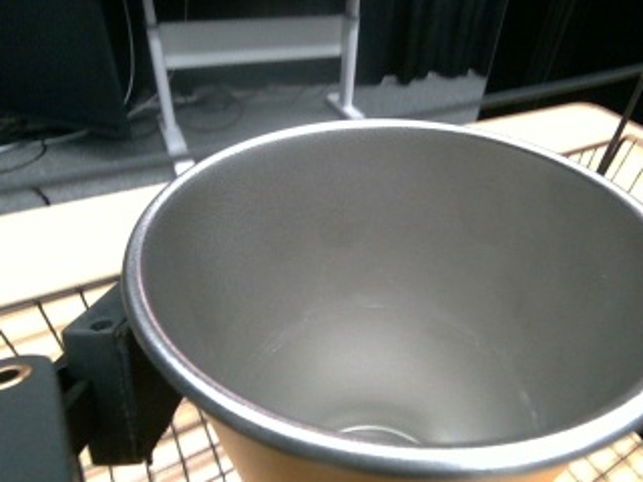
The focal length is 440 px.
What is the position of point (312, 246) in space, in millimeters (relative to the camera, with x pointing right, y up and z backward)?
(-2, -1, -102)

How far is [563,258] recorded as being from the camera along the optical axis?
0.08 meters

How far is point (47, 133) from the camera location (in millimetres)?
1606

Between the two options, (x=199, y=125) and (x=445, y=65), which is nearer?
(x=199, y=125)

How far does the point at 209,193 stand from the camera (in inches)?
3.17

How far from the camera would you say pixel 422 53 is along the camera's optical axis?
2.12m

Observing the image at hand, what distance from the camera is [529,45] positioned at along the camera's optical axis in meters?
1.30

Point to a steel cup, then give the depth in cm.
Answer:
[410,302], 11.5 cm

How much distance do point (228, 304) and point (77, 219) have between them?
0.834 feet

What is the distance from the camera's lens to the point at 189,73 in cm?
189.3

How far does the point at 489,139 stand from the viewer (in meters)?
0.09

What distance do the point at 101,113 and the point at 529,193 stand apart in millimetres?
1529

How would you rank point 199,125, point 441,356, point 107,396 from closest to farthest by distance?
point 107,396 < point 441,356 < point 199,125

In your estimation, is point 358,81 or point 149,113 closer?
point 149,113

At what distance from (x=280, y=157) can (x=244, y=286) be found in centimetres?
2.8

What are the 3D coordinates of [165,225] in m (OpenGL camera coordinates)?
(-0.025, 0.002, -0.071)

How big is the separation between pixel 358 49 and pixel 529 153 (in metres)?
2.17

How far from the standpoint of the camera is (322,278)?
0.11 m
